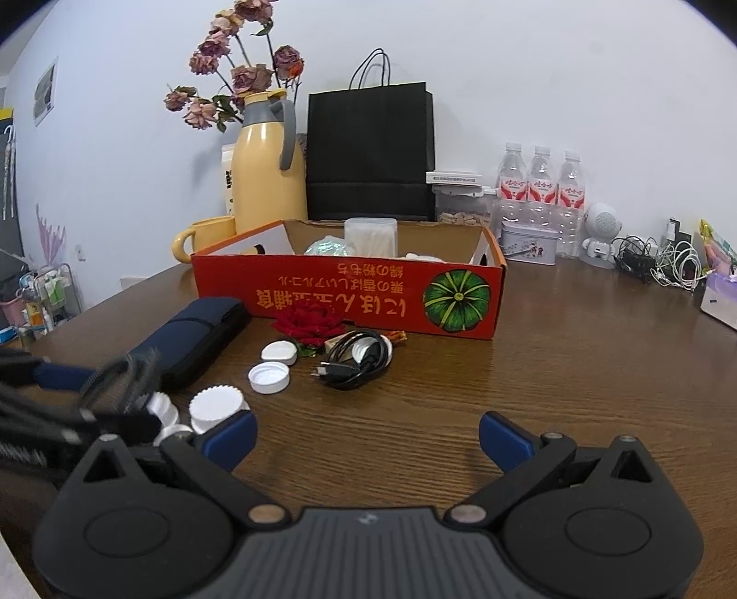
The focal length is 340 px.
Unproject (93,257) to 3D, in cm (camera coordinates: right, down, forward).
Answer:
(-124.9, -33.9, 115.5)

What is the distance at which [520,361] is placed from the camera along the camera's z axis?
0.27 metres

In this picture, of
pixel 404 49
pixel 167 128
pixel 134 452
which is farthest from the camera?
pixel 167 128

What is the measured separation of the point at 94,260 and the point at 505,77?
1.67 metres

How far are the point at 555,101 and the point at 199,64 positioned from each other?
759 millimetres

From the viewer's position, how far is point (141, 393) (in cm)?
14.7

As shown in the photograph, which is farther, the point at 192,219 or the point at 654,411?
the point at 192,219

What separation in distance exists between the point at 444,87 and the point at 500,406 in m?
0.67

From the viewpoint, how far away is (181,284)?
1.598 feet

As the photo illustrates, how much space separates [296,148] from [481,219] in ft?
1.16

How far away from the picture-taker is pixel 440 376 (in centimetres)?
25.5

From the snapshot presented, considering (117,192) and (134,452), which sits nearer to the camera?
(134,452)

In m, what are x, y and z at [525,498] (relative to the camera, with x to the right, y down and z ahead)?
(0.034, 0.036, 0.062)

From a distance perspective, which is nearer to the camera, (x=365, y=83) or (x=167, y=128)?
(x=365, y=83)

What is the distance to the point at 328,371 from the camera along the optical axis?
23.4 cm

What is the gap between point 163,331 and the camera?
271 millimetres

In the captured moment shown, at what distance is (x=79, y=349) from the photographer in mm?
298

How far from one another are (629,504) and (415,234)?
478 millimetres

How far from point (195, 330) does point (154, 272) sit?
3.392 ft

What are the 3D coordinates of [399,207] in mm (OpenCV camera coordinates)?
(57, -236, 616)

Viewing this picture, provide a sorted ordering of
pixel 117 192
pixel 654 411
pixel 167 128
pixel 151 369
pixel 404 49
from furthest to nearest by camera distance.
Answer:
1. pixel 117 192
2. pixel 167 128
3. pixel 404 49
4. pixel 654 411
5. pixel 151 369

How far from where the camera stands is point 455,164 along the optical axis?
64.7 cm

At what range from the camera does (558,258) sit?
0.60 m
